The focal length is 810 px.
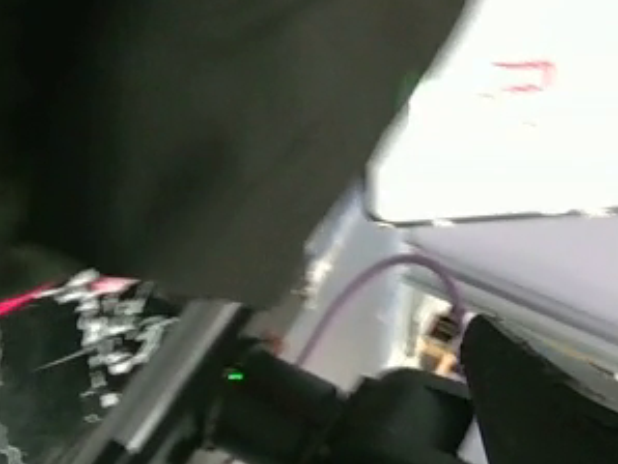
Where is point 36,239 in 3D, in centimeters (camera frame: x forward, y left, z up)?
(15.3, 5.3, -0.1)

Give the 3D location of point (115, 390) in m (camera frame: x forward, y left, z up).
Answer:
(0.370, 0.090, -0.074)

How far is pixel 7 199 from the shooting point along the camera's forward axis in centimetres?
14.6

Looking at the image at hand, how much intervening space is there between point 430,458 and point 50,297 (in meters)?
0.200

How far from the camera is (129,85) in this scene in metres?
0.136

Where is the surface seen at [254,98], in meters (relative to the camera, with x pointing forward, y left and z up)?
(0.160, 0.011, 0.027)

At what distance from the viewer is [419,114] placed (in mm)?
490

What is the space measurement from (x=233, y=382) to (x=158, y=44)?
0.335m

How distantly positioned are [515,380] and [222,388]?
0.336 metres

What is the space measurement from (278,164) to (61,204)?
0.173 feet

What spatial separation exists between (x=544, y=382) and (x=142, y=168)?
0.250 feet

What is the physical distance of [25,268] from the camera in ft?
0.525

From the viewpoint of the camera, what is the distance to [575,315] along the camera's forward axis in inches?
29.71

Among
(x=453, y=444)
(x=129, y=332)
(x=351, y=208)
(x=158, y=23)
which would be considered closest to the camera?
(x=158, y=23)

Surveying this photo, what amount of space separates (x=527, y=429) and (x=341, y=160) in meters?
0.103

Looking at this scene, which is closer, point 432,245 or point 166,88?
point 166,88

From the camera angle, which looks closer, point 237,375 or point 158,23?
point 158,23

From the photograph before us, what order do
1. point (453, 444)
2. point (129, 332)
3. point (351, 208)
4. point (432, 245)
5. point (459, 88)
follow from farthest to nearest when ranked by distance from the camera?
point (432, 245) → point (351, 208) → point (459, 88) → point (453, 444) → point (129, 332)

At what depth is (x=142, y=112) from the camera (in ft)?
0.459

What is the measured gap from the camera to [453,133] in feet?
1.649

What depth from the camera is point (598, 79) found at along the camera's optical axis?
1.547 feet

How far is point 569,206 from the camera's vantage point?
0.554 metres

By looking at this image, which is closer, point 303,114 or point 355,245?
point 303,114
